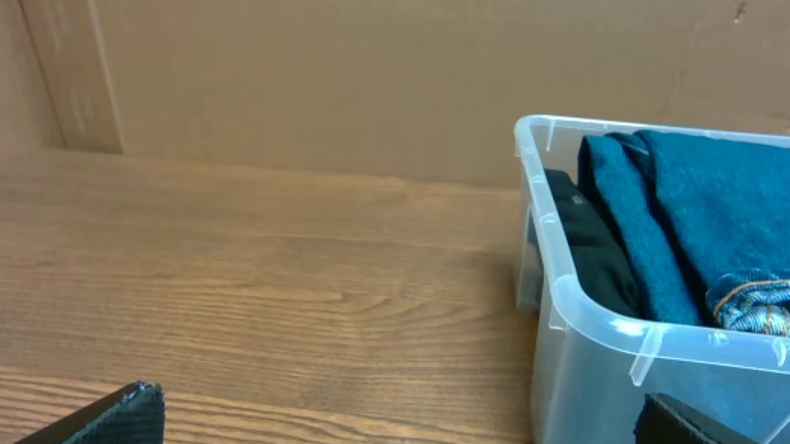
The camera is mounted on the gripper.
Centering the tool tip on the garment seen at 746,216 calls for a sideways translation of 19.8 cm to the right.
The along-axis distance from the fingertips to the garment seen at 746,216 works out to 18.3 cm.
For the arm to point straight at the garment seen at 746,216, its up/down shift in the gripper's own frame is 3.7 cm down.
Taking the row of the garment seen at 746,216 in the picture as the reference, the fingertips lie below it.
